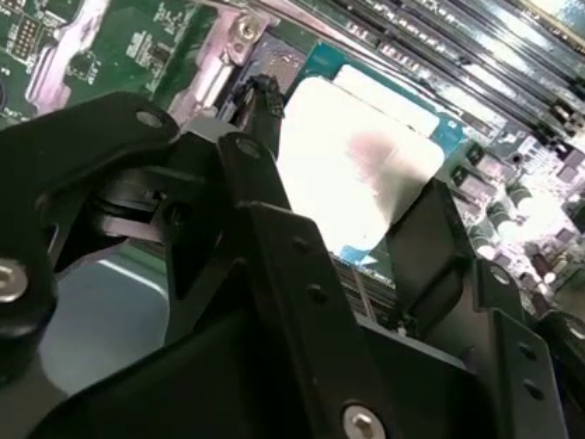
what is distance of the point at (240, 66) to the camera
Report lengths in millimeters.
~195 mm
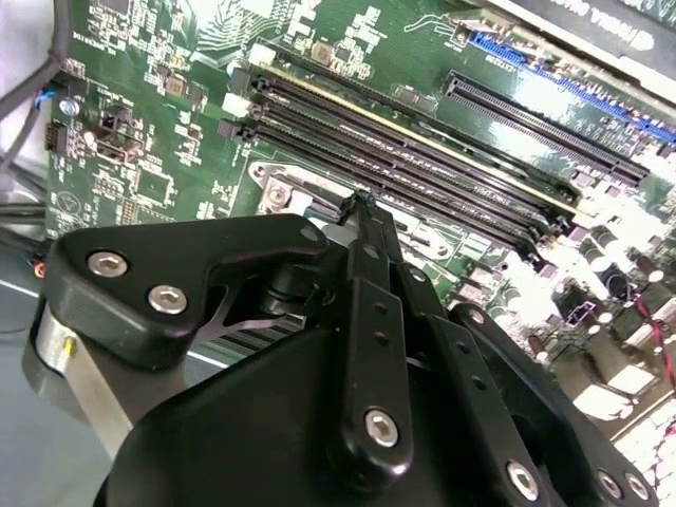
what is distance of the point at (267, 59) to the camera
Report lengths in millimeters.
~151 mm
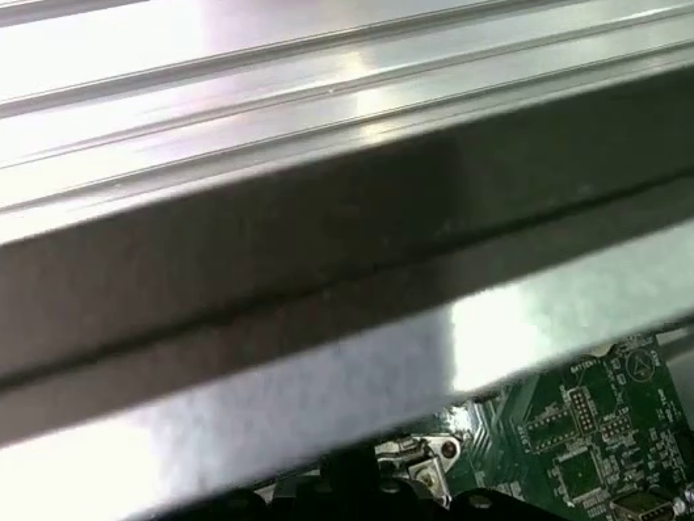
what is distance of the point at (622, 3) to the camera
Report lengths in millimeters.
~249 mm
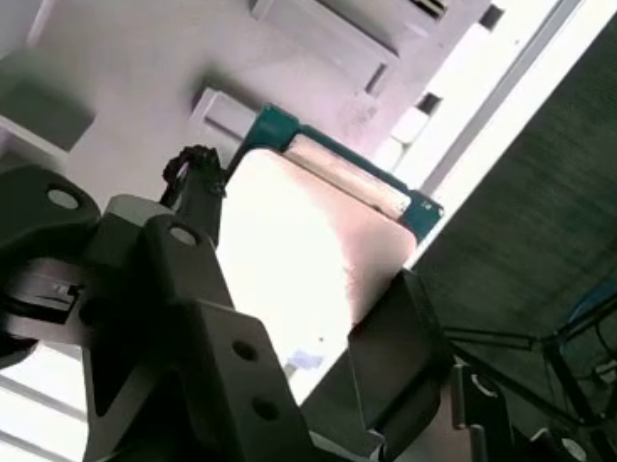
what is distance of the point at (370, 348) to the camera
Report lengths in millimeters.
~151 mm
